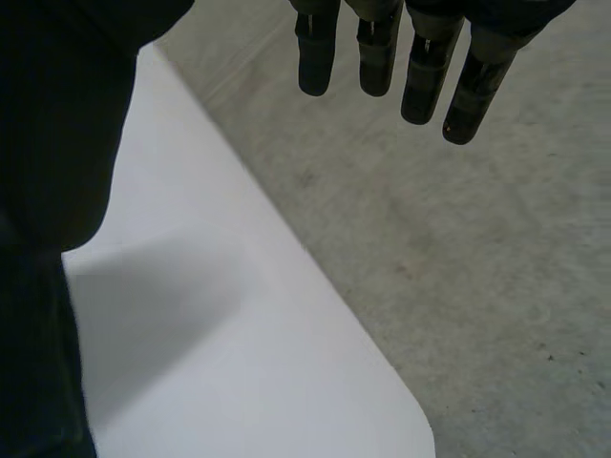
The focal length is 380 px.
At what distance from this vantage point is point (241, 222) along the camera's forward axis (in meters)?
0.49

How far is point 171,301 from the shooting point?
0.30 meters

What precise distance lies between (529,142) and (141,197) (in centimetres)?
49.6

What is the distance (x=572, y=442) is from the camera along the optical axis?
0.57m

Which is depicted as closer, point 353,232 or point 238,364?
point 238,364

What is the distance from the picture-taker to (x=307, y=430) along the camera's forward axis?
0.34 metres

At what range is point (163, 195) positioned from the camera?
37.8 centimetres

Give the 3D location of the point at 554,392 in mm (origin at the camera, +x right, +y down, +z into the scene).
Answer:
(380, 251, 561)

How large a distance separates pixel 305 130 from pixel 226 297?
326 millimetres

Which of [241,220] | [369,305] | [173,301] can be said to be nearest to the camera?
[173,301]

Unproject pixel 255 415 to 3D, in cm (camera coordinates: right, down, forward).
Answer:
(-3.7, 15.1, 29.9)

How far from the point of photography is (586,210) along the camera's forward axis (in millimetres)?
508

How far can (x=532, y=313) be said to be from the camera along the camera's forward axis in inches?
21.63

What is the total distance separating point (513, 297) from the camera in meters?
0.55

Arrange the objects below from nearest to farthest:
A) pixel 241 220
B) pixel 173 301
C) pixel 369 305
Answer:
pixel 173 301 → pixel 241 220 → pixel 369 305

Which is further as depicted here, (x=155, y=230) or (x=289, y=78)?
(x=289, y=78)

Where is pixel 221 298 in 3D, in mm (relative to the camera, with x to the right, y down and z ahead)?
(-76, 68, 355)

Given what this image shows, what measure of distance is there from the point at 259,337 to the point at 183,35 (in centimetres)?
51.3

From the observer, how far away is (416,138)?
0.55 m

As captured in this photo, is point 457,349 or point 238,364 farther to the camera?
point 457,349

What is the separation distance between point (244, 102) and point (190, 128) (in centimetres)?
11.5

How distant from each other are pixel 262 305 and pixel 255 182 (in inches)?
10.52
